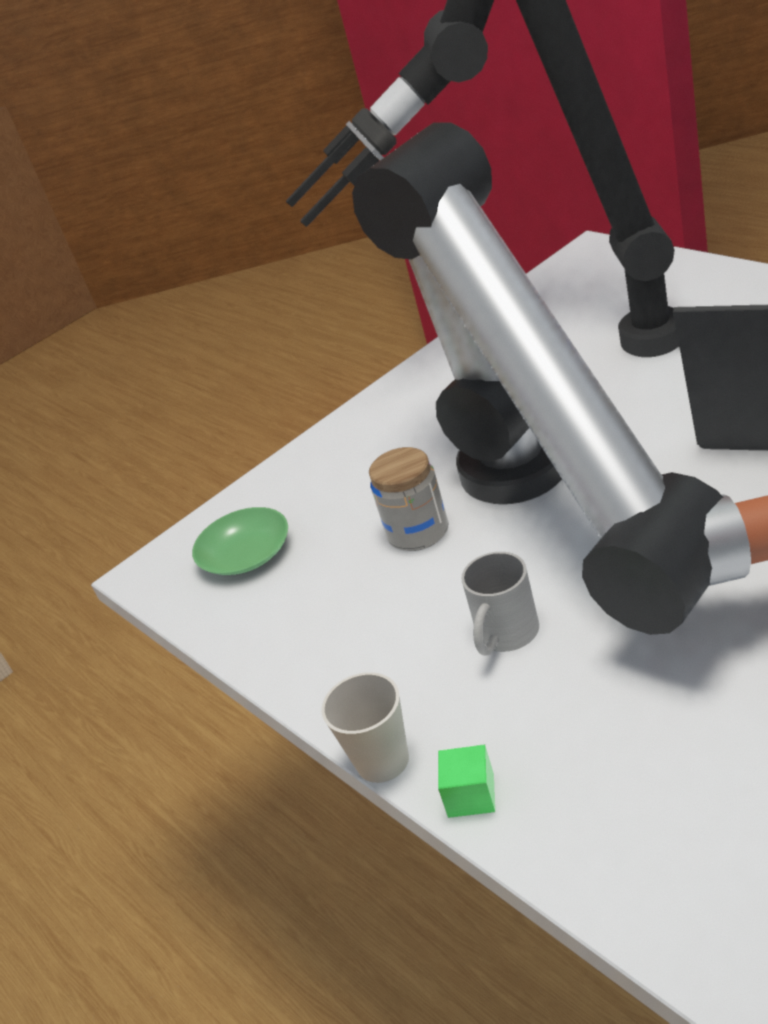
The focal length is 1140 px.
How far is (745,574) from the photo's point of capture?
41.22 inches

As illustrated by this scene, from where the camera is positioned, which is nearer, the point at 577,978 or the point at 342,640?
the point at 342,640

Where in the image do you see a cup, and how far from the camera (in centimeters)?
(364, 710), 110.5 centimeters

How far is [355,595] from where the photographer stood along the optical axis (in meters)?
1.31

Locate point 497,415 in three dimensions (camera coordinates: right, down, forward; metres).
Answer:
(0.128, -0.109, 1.288)

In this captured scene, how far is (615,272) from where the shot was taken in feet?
5.76

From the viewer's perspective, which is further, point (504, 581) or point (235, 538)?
point (235, 538)

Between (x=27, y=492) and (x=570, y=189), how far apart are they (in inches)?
64.89

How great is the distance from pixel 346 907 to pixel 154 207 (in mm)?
2591

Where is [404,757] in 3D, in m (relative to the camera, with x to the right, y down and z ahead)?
(0.020, 0.234, 1.086)

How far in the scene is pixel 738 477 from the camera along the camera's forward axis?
1306mm

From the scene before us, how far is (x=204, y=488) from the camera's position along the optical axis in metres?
2.85

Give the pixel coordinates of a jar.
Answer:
(408, 499)

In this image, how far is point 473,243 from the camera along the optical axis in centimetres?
115.2

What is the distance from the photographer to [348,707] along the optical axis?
1.10m

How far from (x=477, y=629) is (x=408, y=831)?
86.3 centimetres

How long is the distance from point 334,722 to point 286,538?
0.40 metres

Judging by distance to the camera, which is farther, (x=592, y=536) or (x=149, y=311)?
(x=149, y=311)

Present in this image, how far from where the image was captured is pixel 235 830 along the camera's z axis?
1976mm
